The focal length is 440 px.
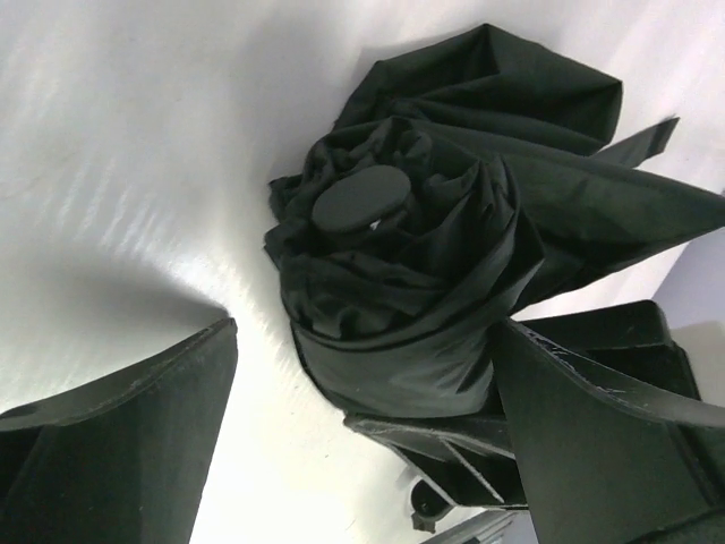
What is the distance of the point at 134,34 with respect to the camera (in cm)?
9.3

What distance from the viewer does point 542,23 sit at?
0.604 feet

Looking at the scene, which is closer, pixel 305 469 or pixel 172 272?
pixel 172 272

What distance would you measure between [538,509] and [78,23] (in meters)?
0.146

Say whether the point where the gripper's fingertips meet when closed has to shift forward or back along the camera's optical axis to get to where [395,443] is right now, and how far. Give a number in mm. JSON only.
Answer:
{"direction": "forward", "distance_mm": 42}

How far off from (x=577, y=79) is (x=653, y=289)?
61.7 centimetres

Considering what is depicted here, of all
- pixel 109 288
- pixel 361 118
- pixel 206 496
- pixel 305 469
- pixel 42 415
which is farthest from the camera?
pixel 305 469

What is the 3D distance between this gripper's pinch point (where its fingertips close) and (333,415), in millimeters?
91

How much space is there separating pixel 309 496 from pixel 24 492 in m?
0.211

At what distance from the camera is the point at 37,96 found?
0.287ft

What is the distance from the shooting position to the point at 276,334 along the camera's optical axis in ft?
0.549

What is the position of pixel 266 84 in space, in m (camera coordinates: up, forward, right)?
(0.051, 0.118, -0.027)

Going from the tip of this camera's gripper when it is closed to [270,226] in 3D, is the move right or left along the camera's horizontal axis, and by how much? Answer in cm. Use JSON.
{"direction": "left", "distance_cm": 2.9}

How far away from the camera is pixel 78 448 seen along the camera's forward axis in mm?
68

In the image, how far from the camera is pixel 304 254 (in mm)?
108

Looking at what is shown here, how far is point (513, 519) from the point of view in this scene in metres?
0.812

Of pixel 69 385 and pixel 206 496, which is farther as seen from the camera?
pixel 206 496

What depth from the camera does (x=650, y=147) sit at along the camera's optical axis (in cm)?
34.9

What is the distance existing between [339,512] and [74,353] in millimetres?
221

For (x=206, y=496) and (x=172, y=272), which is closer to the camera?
(x=172, y=272)

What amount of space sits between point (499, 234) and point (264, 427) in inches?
5.27

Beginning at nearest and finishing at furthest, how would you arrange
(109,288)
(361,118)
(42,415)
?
(42,415)
(109,288)
(361,118)

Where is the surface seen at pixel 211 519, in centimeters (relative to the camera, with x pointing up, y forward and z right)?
(-10.9, 19.5, -6.9)

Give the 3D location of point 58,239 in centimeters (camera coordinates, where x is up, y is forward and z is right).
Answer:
(0.8, 10.2, -7.2)

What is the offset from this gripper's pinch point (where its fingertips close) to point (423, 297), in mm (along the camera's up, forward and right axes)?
(12, -42, 16)

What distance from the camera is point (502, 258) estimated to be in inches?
4.39

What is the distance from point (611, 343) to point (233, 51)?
6.94 inches
